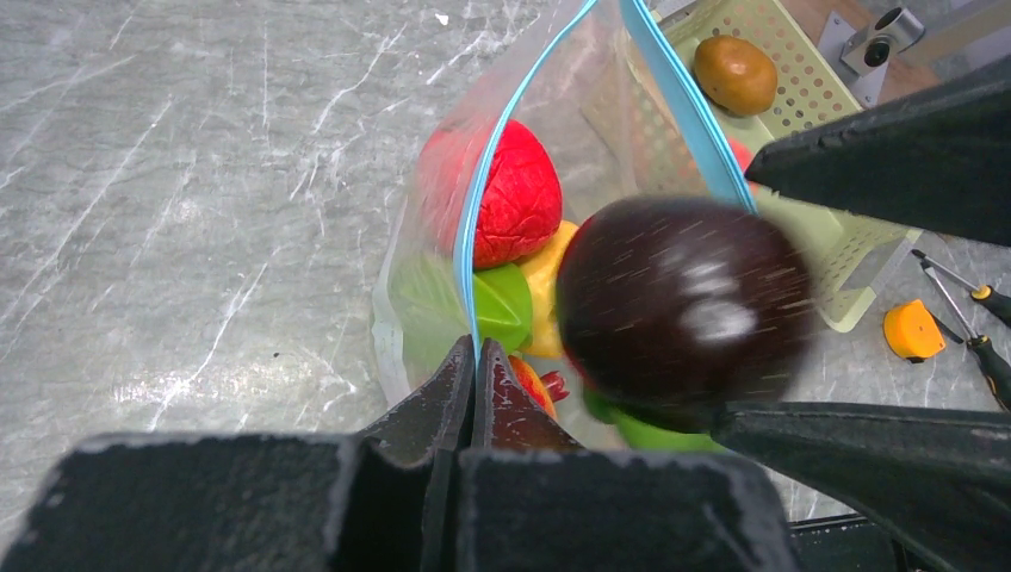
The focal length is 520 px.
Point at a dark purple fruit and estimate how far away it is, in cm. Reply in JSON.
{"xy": [686, 306], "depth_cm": 11.5}
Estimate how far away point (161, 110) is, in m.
0.346
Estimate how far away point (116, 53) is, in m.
0.345
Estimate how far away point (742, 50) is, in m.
0.479
